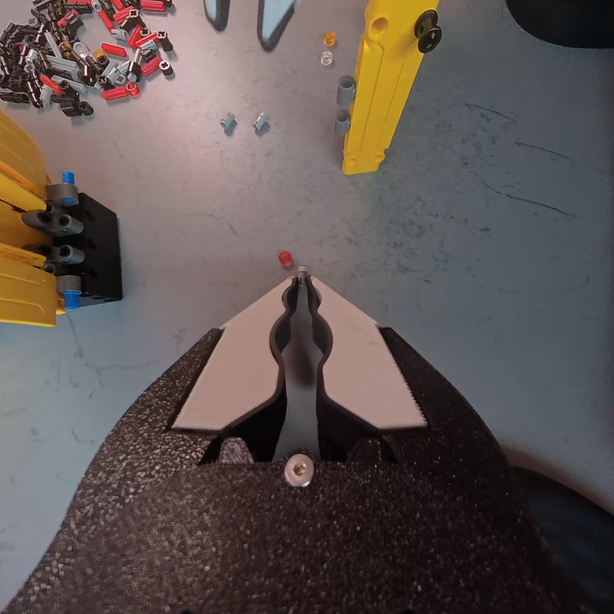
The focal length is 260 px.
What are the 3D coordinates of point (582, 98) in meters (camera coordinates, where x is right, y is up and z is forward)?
(0.179, 0.136, 0.168)

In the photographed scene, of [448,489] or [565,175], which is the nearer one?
[448,489]

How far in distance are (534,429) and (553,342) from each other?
5.0cm

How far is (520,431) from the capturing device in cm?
14.0

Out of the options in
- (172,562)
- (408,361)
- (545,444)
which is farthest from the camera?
(545,444)

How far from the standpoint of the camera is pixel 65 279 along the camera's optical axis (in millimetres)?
124

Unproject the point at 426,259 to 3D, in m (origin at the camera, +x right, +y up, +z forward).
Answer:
(0.072, 0.029, 0.156)

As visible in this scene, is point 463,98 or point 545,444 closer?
point 545,444

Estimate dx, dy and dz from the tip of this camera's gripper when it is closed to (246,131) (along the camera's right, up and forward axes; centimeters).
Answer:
(-4.0, 10.2, 1.8)

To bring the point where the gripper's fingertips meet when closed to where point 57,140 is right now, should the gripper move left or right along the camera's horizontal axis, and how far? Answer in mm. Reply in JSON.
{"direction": "left", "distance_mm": 167}

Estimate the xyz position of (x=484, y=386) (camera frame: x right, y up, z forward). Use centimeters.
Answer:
(9.9, -4.5, 14.4)

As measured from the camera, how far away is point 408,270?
15.5cm

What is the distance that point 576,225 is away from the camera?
15.6 centimetres

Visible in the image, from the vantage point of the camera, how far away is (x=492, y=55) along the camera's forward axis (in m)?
0.174

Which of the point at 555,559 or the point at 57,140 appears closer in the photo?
the point at 555,559

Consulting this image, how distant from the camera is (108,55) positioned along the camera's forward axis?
0.595ft

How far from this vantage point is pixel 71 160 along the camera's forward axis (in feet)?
0.557

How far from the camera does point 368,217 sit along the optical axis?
0.160 meters

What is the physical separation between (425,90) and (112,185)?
0.216m

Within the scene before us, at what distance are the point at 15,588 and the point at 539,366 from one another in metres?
0.304

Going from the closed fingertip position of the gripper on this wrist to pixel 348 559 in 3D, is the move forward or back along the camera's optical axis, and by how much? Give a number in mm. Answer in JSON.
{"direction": "back", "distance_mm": 112}

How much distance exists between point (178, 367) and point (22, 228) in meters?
0.116

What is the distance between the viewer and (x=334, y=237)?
0.159m

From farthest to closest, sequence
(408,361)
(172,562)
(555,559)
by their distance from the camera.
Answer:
(555,559), (408,361), (172,562)

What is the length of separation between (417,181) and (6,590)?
32.2cm

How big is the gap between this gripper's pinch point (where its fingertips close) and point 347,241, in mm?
36

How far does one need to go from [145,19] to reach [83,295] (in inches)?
8.08
